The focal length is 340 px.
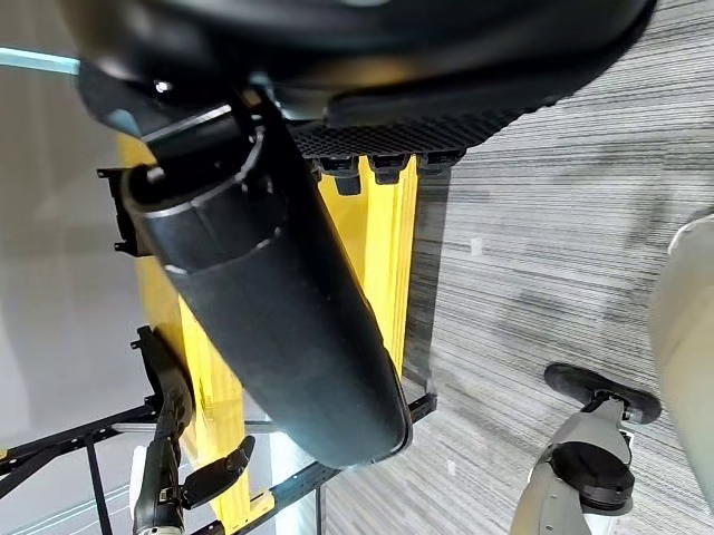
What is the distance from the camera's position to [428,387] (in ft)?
3.122

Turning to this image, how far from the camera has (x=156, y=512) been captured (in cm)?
38.9

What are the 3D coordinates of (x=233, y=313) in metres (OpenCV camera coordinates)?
(-0.025, 0.007, 0.069)

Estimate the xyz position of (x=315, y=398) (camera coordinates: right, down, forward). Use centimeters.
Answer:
(-1.0, 3.0, 8.3)

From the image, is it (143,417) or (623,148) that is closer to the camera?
(623,148)

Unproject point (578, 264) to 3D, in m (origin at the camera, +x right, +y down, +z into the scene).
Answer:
(0.425, -0.023, 0.636)

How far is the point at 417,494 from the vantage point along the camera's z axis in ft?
3.456

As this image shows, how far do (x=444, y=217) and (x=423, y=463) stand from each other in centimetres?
73.4

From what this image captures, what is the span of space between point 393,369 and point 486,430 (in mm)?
878

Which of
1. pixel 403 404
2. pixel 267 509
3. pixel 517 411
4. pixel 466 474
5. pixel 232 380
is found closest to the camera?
pixel 403 404

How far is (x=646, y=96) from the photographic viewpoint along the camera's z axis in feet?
1.743

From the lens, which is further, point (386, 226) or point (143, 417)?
point (143, 417)

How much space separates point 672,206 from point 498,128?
0.664 meters

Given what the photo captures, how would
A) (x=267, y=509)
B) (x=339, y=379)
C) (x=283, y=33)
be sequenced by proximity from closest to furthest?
(x=283, y=33), (x=339, y=379), (x=267, y=509)

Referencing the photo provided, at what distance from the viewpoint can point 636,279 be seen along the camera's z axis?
1.885 ft

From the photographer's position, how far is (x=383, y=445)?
0.335ft

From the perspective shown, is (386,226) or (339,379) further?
(386,226)

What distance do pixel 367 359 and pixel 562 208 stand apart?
27.52 inches

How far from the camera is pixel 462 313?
83.6cm

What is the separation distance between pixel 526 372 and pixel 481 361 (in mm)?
104

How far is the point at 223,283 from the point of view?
65 mm

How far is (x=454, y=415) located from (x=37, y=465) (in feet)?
3.175

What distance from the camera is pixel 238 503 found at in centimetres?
58.3
